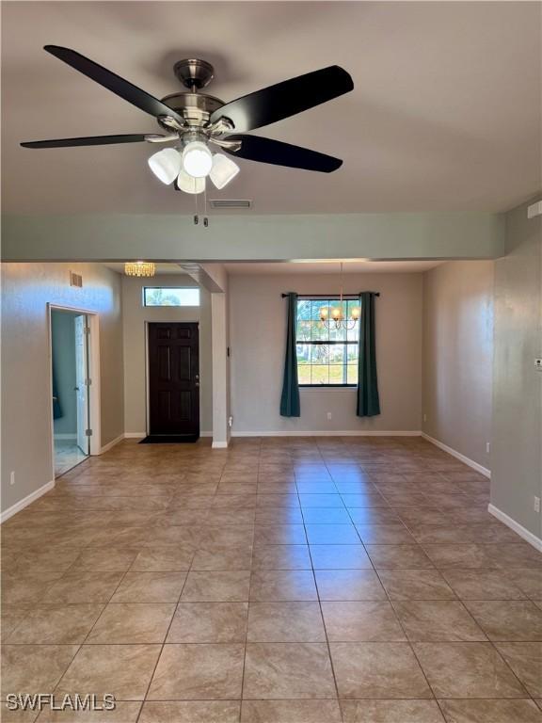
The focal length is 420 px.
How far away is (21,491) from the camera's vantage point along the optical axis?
165 inches

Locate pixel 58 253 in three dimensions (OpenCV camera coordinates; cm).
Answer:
(-181, -92, 361)

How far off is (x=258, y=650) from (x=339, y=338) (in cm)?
582

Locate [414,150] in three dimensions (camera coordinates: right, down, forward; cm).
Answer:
(79, -117, 234)

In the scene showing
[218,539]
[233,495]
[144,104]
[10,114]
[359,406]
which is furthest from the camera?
[359,406]

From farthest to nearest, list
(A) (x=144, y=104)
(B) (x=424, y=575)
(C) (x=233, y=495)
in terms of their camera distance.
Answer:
(C) (x=233, y=495) → (B) (x=424, y=575) → (A) (x=144, y=104)

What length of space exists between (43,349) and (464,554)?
178 inches

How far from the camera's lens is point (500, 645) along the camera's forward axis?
7.49 feet

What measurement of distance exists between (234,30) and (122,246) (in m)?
2.47

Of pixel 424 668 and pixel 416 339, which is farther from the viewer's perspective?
pixel 416 339

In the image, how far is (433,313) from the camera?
6.91 meters

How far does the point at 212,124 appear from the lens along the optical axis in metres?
1.46

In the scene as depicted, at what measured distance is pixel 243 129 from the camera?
1474mm

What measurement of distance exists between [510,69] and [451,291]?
4.88 m

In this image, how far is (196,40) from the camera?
146 cm

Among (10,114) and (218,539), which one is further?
(218,539)

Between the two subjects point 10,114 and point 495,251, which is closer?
point 10,114

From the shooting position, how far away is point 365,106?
6.27 feet

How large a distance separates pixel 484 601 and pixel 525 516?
1122mm

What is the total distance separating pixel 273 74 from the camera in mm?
1673

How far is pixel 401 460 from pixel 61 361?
5820 mm

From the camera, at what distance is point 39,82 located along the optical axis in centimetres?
171

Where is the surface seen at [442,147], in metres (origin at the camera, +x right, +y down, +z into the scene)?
(0.94, -1.17, 2.31)
